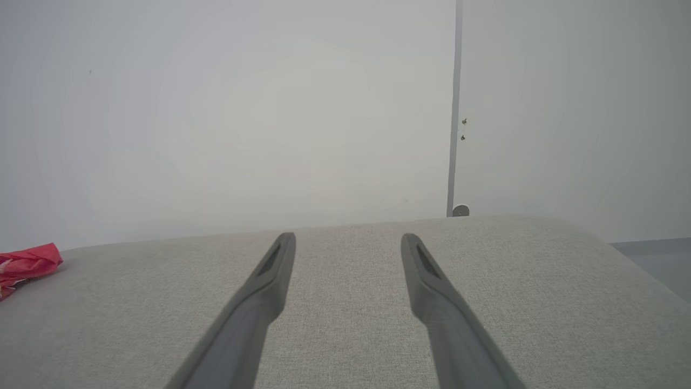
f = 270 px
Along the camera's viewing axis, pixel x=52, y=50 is 54 cm out.
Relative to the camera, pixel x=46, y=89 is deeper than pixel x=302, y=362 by 33 cm.
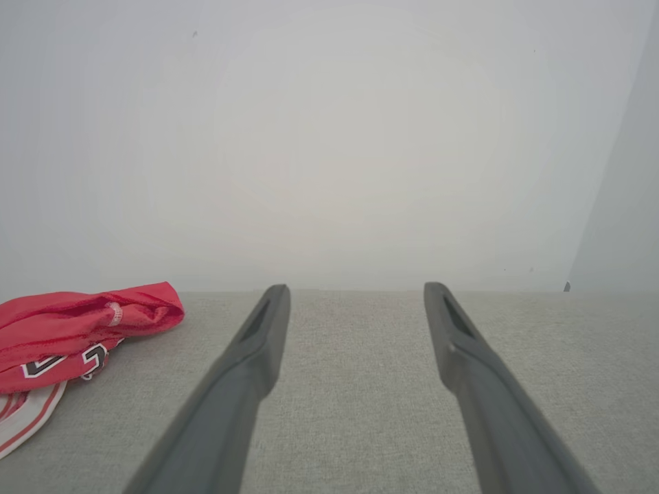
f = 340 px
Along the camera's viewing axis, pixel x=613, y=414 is 26 cm out.
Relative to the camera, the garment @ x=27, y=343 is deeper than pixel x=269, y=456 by 4 cm.
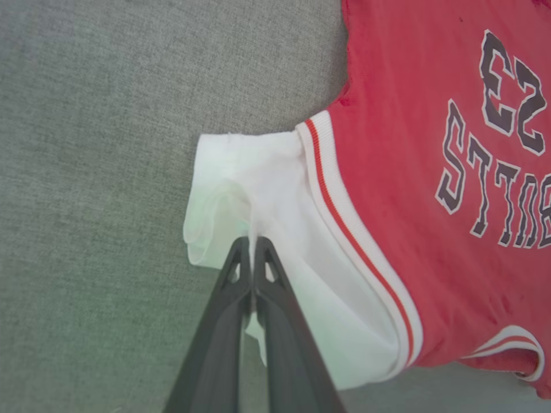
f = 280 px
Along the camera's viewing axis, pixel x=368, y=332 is 11 cm out.
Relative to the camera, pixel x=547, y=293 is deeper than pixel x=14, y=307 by 12 cm.
